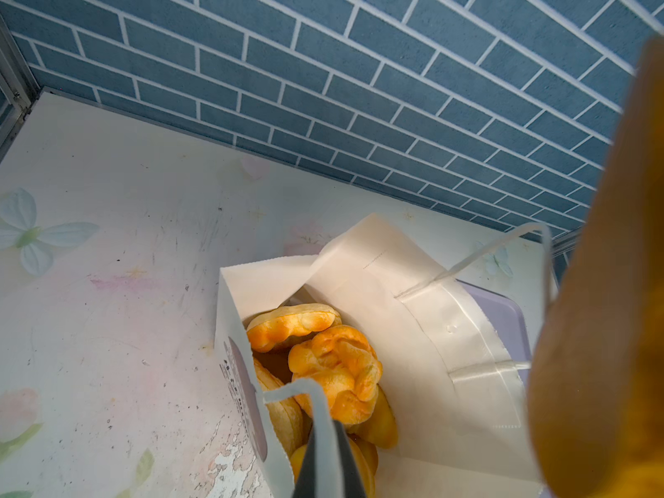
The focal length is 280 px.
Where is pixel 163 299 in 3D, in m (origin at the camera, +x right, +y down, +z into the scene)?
(-0.231, 0.065, 0.374)

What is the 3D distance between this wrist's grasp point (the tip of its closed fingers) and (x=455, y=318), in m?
0.137

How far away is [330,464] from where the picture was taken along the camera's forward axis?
0.069 m

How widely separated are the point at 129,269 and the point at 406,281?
37.2 cm

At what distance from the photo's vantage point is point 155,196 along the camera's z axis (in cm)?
43.4

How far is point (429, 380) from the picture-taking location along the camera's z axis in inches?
8.53

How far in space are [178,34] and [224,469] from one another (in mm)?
548

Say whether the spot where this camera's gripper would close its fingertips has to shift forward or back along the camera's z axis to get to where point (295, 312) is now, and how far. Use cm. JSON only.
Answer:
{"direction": "forward", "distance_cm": 14.3}

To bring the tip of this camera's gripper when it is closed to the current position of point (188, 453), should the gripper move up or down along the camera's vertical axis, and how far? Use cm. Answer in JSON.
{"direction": "down", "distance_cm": 17.0}

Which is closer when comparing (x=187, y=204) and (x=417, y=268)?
(x=417, y=268)

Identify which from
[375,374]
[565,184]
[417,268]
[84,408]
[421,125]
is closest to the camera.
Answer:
[417,268]

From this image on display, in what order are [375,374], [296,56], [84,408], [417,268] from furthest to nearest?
[296,56] → [84,408] → [375,374] → [417,268]

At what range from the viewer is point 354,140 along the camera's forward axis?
22.12 inches

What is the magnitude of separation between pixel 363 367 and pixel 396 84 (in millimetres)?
429

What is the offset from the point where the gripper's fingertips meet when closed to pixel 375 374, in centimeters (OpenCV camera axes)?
(3.7, 3.7, 12.8)

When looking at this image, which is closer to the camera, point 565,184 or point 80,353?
point 80,353

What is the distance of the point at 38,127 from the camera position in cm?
41.5

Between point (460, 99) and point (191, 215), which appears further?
point (460, 99)

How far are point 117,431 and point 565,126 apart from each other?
0.814 meters

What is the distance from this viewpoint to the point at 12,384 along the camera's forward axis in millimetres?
283

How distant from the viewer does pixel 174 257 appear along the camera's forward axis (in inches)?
15.92

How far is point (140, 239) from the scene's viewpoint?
1.305ft

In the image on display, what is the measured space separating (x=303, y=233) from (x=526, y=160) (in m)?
0.489

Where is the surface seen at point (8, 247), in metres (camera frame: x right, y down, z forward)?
(-0.396, -0.002, 0.335)

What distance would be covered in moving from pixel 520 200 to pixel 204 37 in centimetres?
73.0

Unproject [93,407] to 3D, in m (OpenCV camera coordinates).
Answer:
(-0.270, 0.168, 0.300)

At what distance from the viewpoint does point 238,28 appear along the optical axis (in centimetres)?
40.8
